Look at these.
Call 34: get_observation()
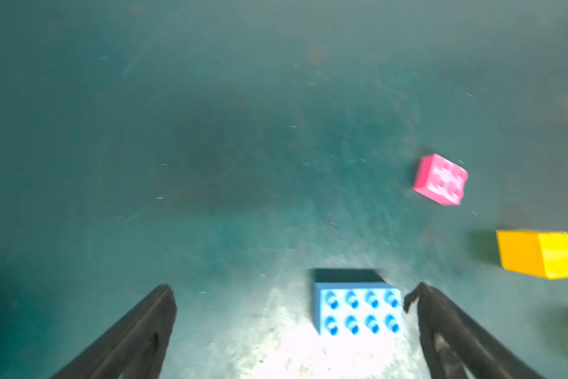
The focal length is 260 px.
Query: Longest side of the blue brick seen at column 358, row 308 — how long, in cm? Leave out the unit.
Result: 6.6
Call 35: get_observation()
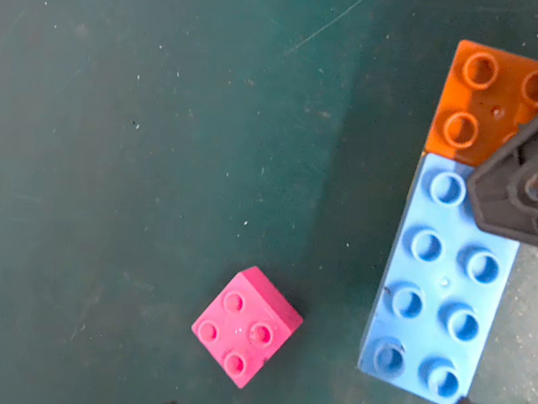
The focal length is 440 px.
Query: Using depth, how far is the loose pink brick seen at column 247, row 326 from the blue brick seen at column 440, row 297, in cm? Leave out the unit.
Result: 8.4
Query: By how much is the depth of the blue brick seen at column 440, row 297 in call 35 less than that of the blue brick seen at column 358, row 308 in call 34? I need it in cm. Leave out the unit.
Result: 6.3
